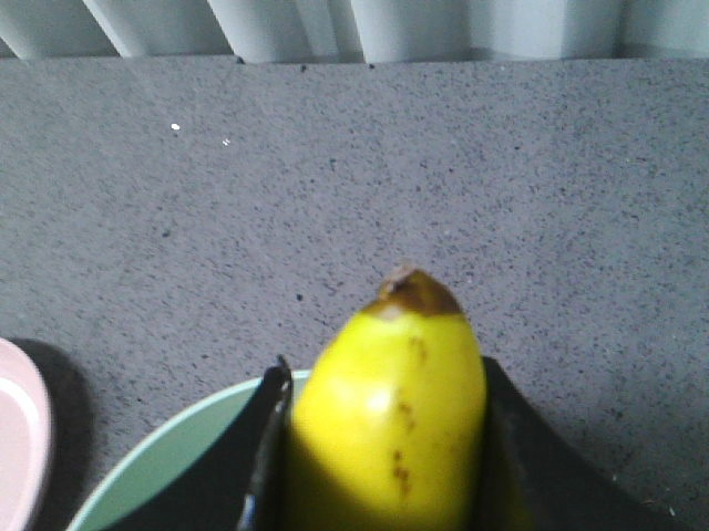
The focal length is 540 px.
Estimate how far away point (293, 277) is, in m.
0.37
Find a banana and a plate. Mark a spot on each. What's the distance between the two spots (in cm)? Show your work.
Banana: pixel (384, 439), depth ≈ 8.3 cm
Plate: pixel (26, 412), depth ≈ 34.1 cm
Offset across the image ≈ 22.3 cm
Depth offset = 34.1 - 8.3 = 25.8 cm
Straight-line distance = √(offset across the image² + depth offset²) = √(22.3² + 25.8²) = 34.1 cm
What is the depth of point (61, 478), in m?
0.32
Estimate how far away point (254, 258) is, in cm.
38.4
